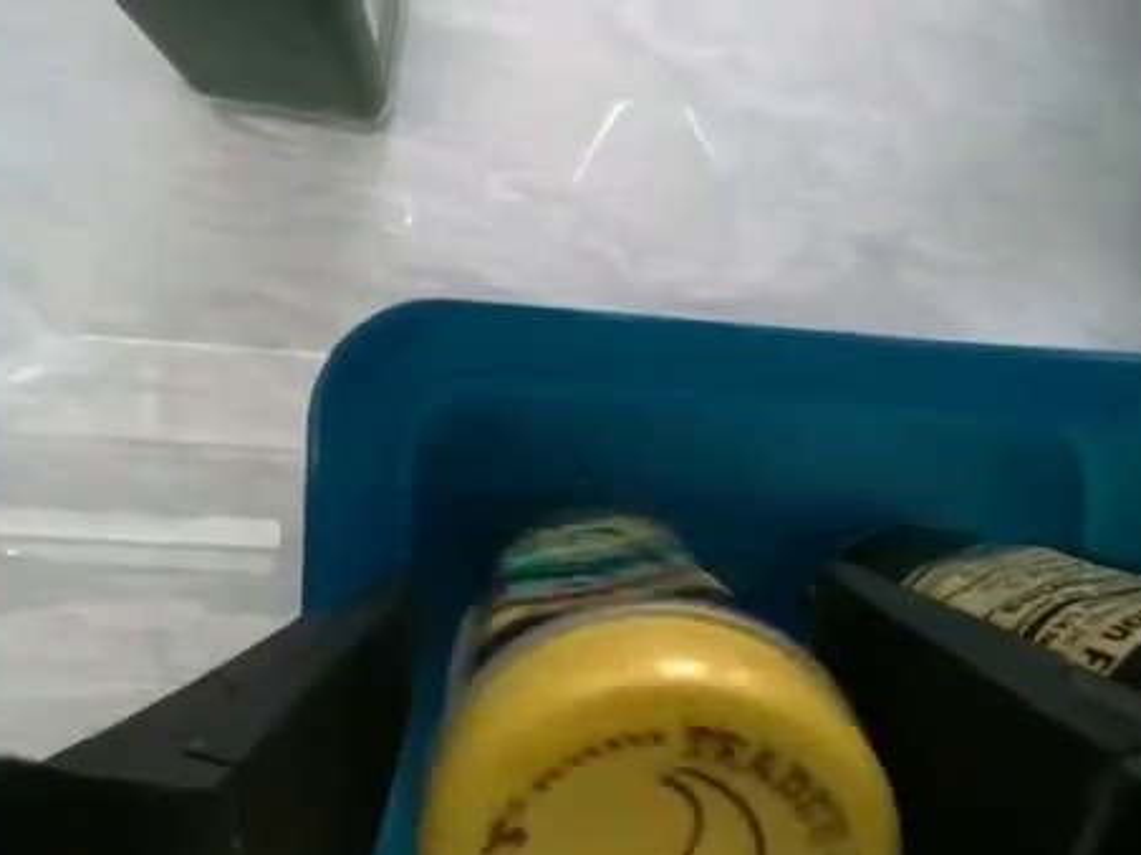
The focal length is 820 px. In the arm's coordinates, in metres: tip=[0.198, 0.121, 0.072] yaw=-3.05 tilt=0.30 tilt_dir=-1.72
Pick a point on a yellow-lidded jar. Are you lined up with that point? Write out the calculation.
Yellow-lidded jar: pixel (655, 757)
Going straight down, the gripper lands at: (626, 597)
Offset right in the picture ~ -0.005 m, ignoring height (the point only appears right of the landing spot because of the viewpoint)
Offset up in the picture ~ -0.004 m
Picture right, in the arm's axes = (cos(yaw), sin(yaw)) = (cos(-3.05), sin(-3.05)) = (-0.996, -0.091)
Picture up, in the arm's axes = (-sin(yaw), cos(yaw)) = (0.091, -0.996)
Move = offset right * picture right + offset up * picture up = -0.005 * (-0.996, -0.091) + (-0.004) * (0.091, -0.996) = (0.005, 0.004) m
Target = tip + move = (0.198, 0.121) + (0.005, 0.004) = (0.203, 0.125) m
Distance to move = sqrt(0.005**2 + 0.004**2) = 0.006 m
Lined up (within 0.02 m)? 0.006 < 0.02, so yes
